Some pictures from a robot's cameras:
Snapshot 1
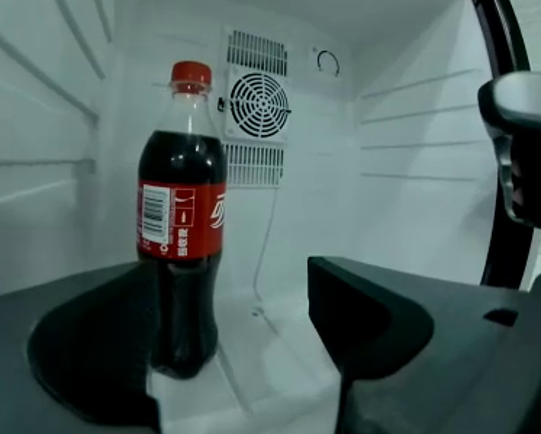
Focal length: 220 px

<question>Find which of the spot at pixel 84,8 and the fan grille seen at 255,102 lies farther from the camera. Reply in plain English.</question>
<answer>The more distant is the fan grille seen at 255,102.</answer>
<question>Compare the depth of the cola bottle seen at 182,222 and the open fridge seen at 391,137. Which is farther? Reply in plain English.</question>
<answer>The open fridge is deeper.</answer>
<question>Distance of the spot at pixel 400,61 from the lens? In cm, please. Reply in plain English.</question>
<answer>24 cm.</answer>
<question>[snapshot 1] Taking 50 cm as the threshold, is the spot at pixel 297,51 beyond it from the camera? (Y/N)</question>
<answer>N</answer>
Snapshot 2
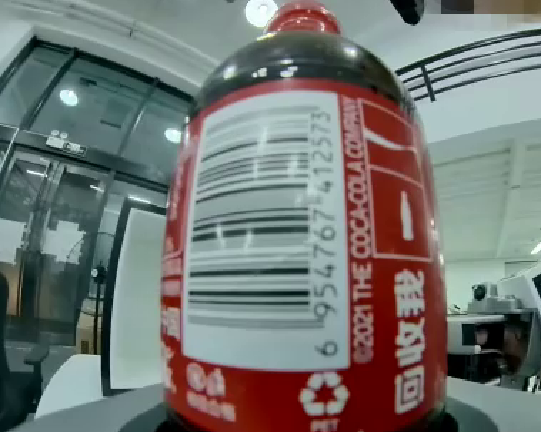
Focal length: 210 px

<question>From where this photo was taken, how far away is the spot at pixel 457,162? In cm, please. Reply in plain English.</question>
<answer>Roughly 150 cm from the viewpoint.</answer>
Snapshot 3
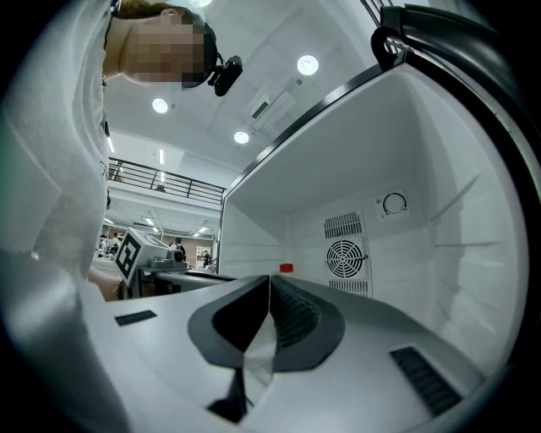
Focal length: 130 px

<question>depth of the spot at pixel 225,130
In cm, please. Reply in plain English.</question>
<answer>Somewhere near 338 cm.</answer>
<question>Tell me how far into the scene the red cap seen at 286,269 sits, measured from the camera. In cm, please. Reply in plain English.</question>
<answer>Roughly 26 cm from the viewpoint.</answer>
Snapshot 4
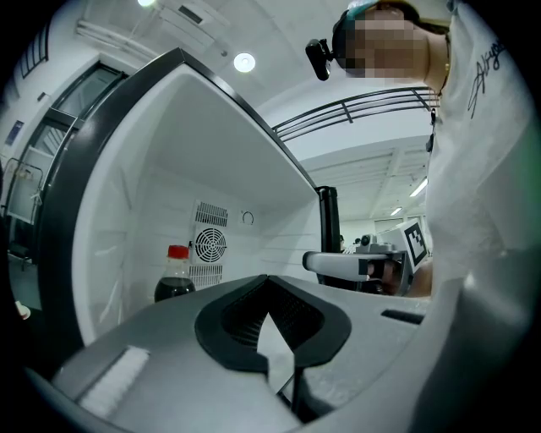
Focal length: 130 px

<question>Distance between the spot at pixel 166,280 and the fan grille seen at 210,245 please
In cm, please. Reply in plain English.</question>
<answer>It comes to 16 cm.</answer>
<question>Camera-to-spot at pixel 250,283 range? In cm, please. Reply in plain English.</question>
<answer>Approximately 9 cm.</answer>
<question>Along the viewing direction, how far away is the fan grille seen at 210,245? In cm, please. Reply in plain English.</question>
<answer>29 cm, roughly.</answer>
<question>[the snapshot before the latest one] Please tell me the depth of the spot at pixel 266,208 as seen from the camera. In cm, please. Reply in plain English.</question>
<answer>Its depth is about 36 cm.</answer>
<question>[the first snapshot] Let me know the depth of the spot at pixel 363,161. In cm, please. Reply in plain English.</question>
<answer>Looks like 33 cm.</answer>
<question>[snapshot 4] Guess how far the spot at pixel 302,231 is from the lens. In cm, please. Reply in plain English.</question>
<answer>Around 35 cm.</answer>
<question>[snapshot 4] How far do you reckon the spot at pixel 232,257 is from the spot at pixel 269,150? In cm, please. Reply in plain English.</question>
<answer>Close to 29 cm.</answer>
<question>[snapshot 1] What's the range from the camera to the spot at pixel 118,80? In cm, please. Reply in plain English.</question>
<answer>17 cm.</answer>
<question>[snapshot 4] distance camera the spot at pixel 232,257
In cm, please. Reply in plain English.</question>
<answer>About 35 cm.</answer>
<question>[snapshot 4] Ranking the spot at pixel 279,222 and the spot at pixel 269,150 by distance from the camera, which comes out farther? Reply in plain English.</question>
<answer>The spot at pixel 279,222, I'd say.</answer>
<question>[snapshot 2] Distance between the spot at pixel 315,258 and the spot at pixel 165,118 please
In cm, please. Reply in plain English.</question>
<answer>Best guess: 418 cm.</answer>
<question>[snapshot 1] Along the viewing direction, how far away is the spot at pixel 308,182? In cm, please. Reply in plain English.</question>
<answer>32 cm, roughly.</answer>
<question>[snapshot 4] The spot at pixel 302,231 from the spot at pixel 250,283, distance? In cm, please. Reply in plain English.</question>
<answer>Around 28 cm.</answer>
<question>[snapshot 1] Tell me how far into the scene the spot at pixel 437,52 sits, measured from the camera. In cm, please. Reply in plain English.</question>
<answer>Roughly 19 cm from the viewpoint.</answer>
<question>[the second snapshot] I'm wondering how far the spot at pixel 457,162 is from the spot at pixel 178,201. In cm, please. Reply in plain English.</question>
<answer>Around 224 cm, point to point.</answer>
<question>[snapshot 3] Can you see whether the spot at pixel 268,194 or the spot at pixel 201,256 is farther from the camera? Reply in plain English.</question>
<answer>the spot at pixel 201,256</answer>
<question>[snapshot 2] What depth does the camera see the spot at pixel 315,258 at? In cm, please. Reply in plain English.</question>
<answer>5 cm, roughly.</answer>
